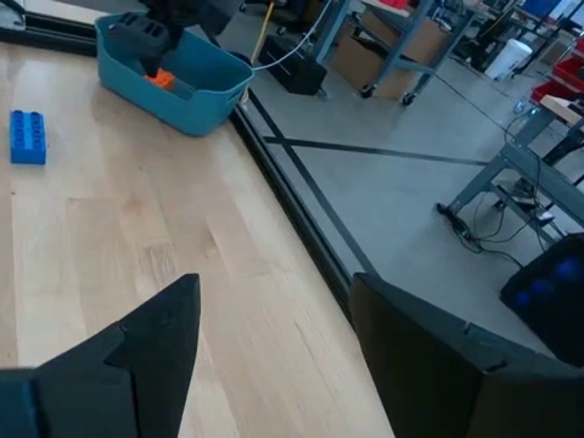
1. Would you be wrong to say the blue block at (26,122) is in neither the centre nor the right of the picture?
no
2. To get the blue block at (26,122) closer to the gripper, should someone slide it left or right in the camera image?
right
